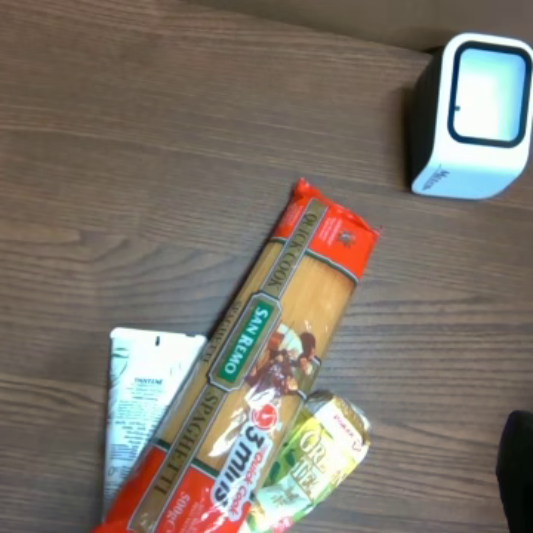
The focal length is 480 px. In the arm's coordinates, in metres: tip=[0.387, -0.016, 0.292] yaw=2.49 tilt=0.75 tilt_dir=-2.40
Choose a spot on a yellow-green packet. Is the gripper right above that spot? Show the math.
Yellow-green packet: at (323, 450)
Where the gripper would land: (179, 413)
Error right in the picture ≈ 0.103 m
Error up in the picture ≈ -0.025 m
Picture right, in the arm's axes = (cos(yaw), sin(yaw)) = (cos(2.49), sin(2.49)) = (-0.795, 0.606)
Picture up, in the arm's axes = (-sin(yaw), cos(yaw)) = (-0.606, -0.795)
Move = error right × picture right + error up × picture up = 0.103 × (-0.795, 0.606) + (-0.025) × (-0.606, -0.795) = (-0.067, 0.082) m
Goal = tip + move = (0.387, -0.016) + (-0.067, 0.082) = (0.320, 0.066) m
Distance to move = √((-0.067)² + 0.082²) = 0.106 m
Lined up (within 0.02 m)? 0.106 ≥ 0.02, so no
